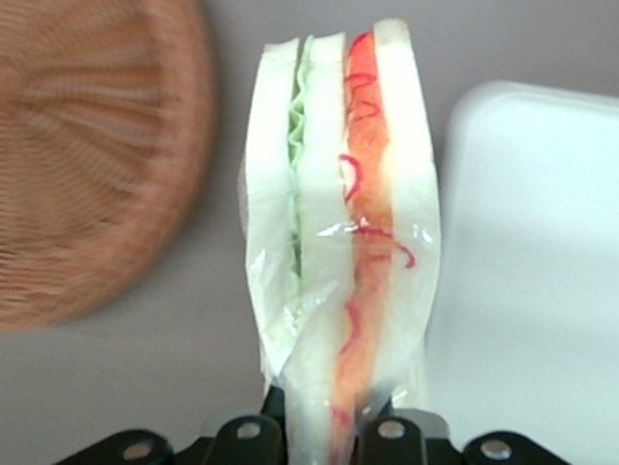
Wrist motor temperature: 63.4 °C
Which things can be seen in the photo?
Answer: Wrapped sandwich, woven basket, white tray, black gripper
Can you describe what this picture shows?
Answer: A black gripper holds a sandwich in clear plastic wrap above a grey surface, with a round brown woven basket on the left and a white tray on the right.
What's the depth to the reddish-brown woven basket at column 10, row 171? I need it in centimetres. No need to be exact.
Answer: about 42 centimeters
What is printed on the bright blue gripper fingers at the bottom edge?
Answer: The gripper is black, not blue, with no visible print
does point column 398, row 31 sit further than 40 centimeters away from the lens
(Y/N)
Answer: N
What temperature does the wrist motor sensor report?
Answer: 63.4 °C
Along the viewing direction, how far away is point column 458, row 412? I need it in centimetres. No need to be exact.
Answer: about 43 centimeters
What is the depth separation between the sandwich at column 343, row 238 and point column 94, row 231, the farther of the two? I need it in centimetres. No need to be exact.
Answer: about 26 centimeters
